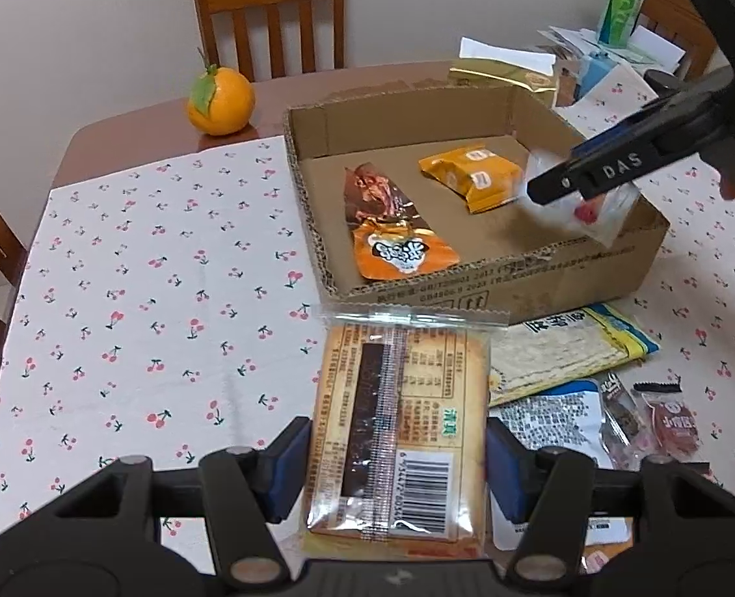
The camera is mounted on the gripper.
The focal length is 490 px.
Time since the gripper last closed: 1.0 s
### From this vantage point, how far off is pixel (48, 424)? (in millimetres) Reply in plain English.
Its depth is about 289mm.

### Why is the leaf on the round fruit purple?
It's green, not purple.

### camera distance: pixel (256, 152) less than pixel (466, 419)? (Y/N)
N

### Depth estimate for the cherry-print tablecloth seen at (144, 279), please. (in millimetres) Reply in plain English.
That's 384mm.

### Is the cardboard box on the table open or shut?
The cardboard box is open at the top.

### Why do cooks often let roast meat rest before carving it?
Resting helps the meat keep its juices when it is cut.

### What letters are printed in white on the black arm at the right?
DAS

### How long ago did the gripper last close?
1.0 s ago

